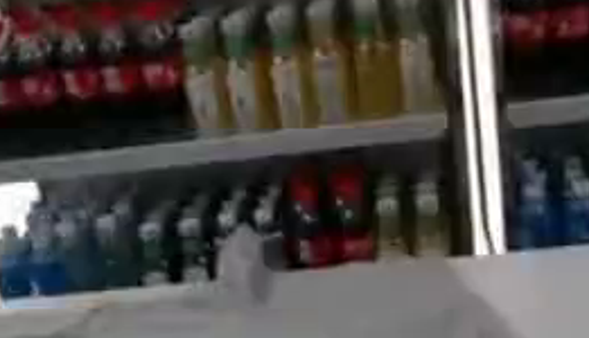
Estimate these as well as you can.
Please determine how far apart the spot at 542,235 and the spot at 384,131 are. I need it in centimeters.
32.0

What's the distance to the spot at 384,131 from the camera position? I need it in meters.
1.241

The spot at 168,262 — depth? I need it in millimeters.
1394

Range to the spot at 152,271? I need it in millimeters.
1389

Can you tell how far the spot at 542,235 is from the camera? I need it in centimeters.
123.2

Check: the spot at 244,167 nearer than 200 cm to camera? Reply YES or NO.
YES

